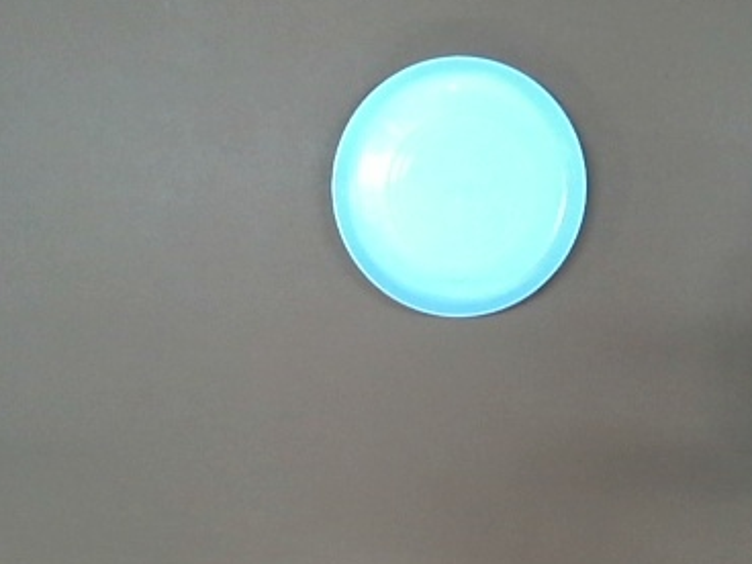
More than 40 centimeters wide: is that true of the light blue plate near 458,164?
no
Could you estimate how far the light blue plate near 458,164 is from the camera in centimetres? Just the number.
57.6
